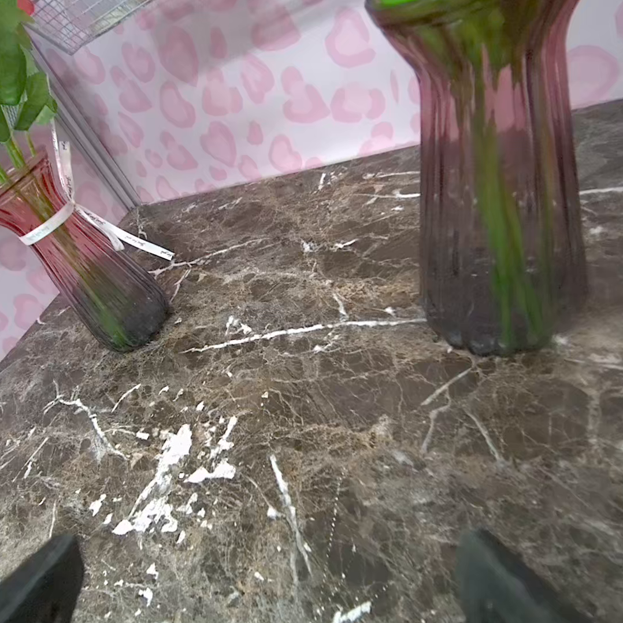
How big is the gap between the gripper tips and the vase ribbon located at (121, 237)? Roughly 16.7 in.
